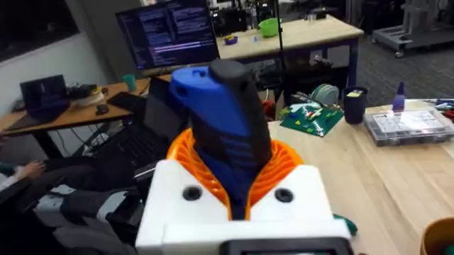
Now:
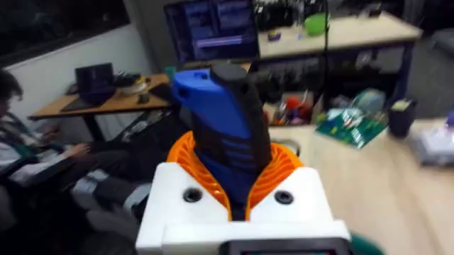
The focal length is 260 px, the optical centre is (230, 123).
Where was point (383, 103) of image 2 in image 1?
[337, 95]
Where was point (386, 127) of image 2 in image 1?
[344, 115]
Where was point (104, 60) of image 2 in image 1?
[53, 73]
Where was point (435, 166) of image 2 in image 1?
[388, 145]
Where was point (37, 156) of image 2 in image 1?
out of view
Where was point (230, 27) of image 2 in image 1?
[187, 33]
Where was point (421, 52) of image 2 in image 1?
[364, 49]
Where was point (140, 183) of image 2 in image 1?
[112, 193]
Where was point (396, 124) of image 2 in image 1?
[352, 111]
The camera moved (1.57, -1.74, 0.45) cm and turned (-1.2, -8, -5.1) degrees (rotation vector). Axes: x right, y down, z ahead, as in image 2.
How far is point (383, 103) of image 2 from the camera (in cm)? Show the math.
In image 1: (337, 95)
Lens distortion: small
With the camera's turn undone = (337, 95) rotated by (1.2, 8, 5.1) degrees = (385, 99)
Parallax in y = 99 - 103 = -4 px, too small to triangulate
Estimated depth ~ 108.1 cm
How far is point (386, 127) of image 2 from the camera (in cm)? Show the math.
In image 1: (344, 115)
Lens distortion: small
With the camera's turn undone = (344, 115) rotated by (1.2, 8, 5.1) degrees = (391, 121)
Parallax in y = 121 - 127 = -6 px, too small to triangulate
Estimated depth ~ 82.9 cm
